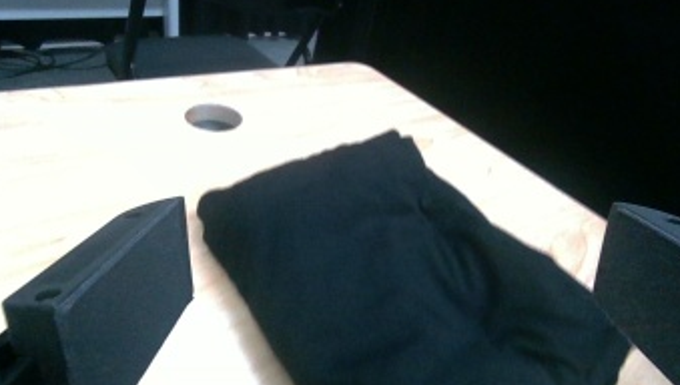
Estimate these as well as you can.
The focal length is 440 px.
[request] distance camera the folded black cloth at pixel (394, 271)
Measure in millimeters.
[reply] 238 millimeters.
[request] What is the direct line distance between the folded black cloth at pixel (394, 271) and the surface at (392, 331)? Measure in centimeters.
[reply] 4 centimeters.
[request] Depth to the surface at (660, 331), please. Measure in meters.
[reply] 0.07 meters.
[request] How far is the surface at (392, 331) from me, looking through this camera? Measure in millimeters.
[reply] 205 millimeters.
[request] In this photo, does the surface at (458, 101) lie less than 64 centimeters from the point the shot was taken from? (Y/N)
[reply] N.
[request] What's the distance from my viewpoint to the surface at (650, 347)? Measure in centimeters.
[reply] 8 centimeters.
